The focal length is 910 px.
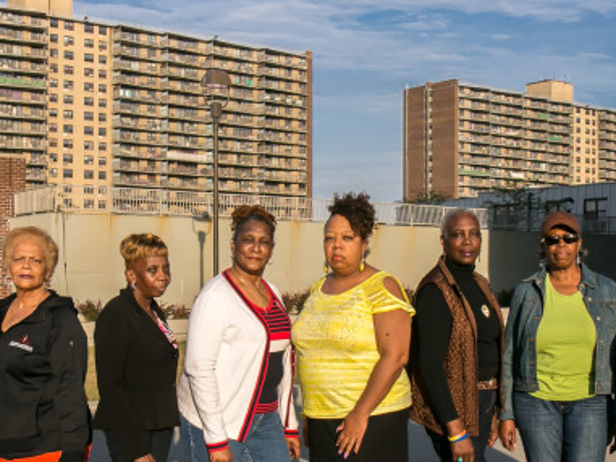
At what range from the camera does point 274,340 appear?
13.8ft

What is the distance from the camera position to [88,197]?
101 ft

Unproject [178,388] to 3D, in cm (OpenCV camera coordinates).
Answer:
(-63, 77, 443)

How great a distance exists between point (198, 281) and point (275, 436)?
27275 mm

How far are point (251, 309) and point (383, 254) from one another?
31.2 metres

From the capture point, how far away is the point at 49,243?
4.25 m

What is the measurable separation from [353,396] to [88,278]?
27.1 metres

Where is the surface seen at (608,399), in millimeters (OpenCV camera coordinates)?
(1539, 864, 4544)

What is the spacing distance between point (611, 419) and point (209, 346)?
2.14 m

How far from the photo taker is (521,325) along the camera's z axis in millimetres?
4503

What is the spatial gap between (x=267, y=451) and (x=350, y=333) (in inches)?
30.9

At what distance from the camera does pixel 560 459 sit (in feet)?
14.4

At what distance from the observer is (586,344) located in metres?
4.35

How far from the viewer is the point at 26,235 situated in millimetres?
4165

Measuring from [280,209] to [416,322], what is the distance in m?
29.9

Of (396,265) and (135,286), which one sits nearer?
(135,286)

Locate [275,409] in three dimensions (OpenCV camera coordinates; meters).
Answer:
(-0.15, 0.85, 4.27)

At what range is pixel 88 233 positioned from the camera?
30.2m

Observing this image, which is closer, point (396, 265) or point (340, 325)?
point (340, 325)

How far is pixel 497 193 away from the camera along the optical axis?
5541cm

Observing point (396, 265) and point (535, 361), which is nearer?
point (535, 361)
